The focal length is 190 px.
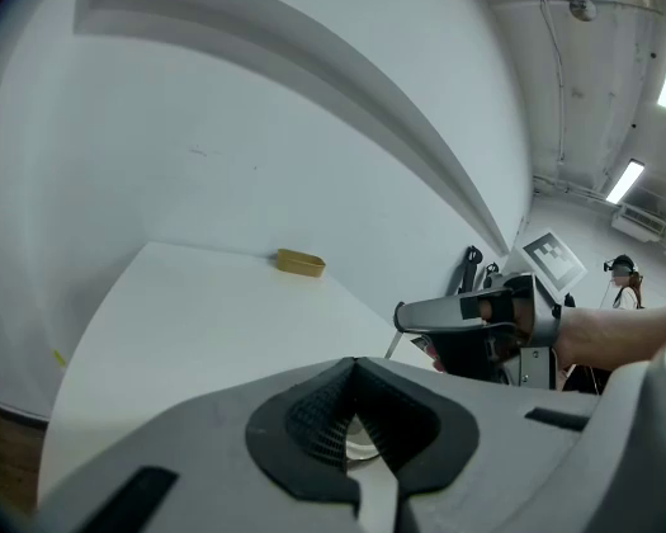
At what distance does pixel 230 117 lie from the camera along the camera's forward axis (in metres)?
0.46

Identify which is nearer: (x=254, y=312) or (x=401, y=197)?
(x=254, y=312)

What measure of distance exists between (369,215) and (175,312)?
81.6 centimetres

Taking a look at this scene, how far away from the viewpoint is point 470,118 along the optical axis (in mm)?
778

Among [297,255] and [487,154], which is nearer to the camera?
[297,255]

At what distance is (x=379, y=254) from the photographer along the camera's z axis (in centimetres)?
102.4

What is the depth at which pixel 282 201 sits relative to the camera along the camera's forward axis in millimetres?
650

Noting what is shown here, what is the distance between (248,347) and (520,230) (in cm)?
465.5

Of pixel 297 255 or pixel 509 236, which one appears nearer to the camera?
pixel 297 255

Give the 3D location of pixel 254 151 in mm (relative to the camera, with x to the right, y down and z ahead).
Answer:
(-254, -360, 537)

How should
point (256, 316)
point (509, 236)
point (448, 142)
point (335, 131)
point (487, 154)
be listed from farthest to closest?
1. point (509, 236)
2. point (487, 154)
3. point (448, 142)
4. point (335, 131)
5. point (256, 316)

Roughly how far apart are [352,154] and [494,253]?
10.241ft

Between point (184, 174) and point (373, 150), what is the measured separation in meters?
0.72

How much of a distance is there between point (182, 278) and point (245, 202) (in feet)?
1.04

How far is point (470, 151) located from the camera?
880mm

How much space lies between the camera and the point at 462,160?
34.07 inches

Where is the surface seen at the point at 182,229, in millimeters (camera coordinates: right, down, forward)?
(-467, -113, 512)

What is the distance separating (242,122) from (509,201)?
2.71m

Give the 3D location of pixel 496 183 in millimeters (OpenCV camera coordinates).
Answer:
(1453, -756, 1286)

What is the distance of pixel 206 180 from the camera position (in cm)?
50.1

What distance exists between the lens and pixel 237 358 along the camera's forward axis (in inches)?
10.36

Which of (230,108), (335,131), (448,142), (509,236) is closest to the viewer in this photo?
(230,108)

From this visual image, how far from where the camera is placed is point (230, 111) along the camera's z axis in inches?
17.65
